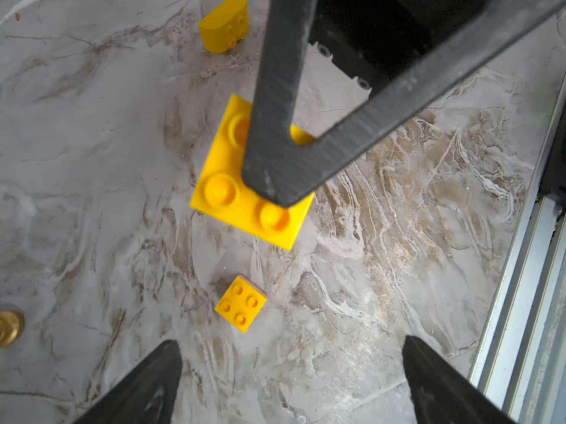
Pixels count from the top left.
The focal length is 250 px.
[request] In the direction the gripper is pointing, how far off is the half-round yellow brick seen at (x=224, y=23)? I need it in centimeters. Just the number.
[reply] 25.4
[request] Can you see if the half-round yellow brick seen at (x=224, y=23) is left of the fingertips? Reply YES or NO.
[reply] YES
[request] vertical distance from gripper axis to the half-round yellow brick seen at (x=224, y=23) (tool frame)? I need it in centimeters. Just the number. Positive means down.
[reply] -13.0
